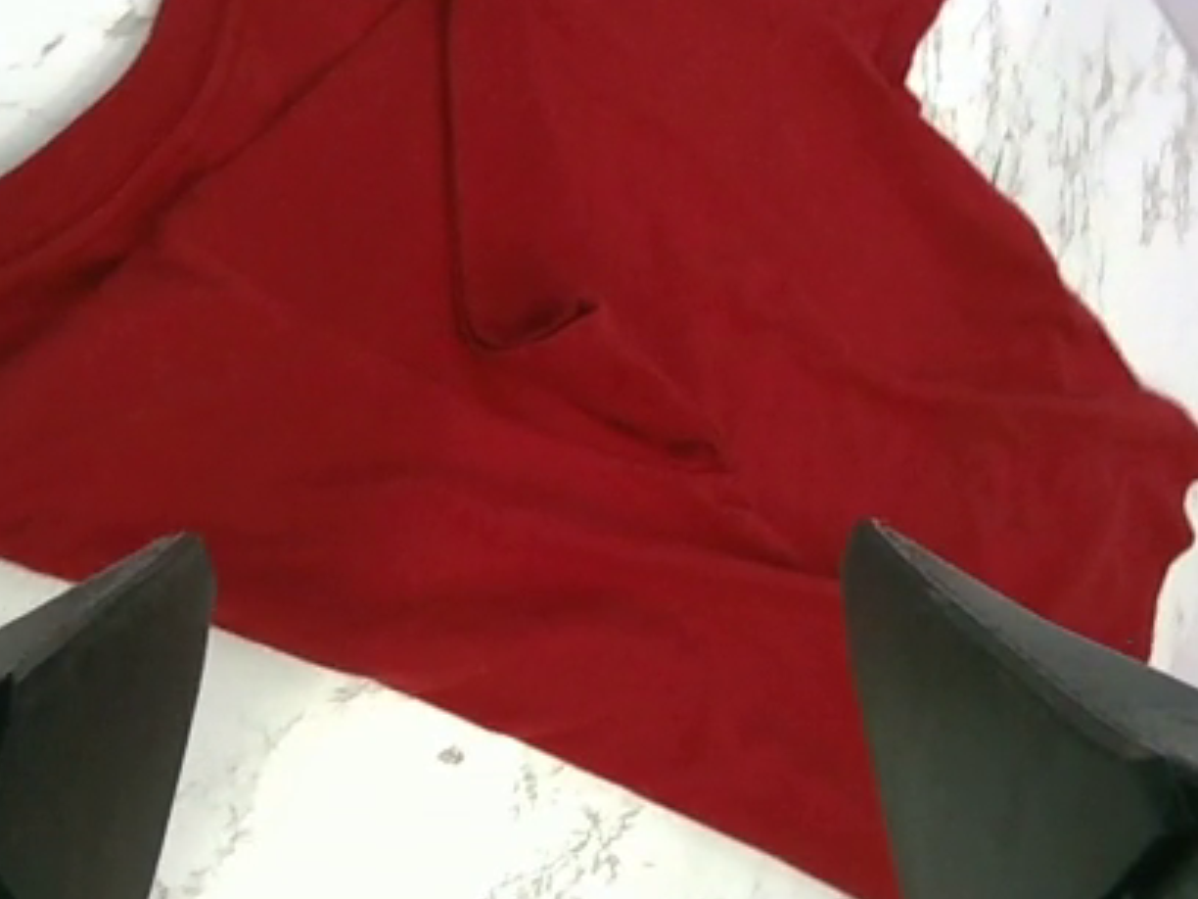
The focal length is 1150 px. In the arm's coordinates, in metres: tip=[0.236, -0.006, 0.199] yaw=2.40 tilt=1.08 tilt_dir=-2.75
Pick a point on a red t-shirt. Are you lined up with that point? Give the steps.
Red t-shirt: at (544, 262)
Where the gripper would land if it went straight down: (90, 514)
Gap right in the image ~ 0.151 m
Gap up in the image ~ 0.080 m
Image right, in the arm's axes = (cos(yaw), sin(yaw)) = (cos(2.40), sin(2.40)) = (-0.737, 0.675)
Image up, in the arm's axes = (-sin(yaw), cos(yaw)) = (-0.675, -0.737)
Move = gap right * image right + gap up * image up = 0.151 * (-0.737, 0.675) + 0.080 * (-0.675, -0.737) = (-0.165, 0.043) m
Target = tip + move = (0.236, -0.006) + (-0.165, 0.043) = (0.071, 0.037) m
Length of the move = sqrt((-0.165)**2 + 0.043**2) = 0.171 m
Lined up (within 0.02 m)? 0.171 >= 0.02, so no
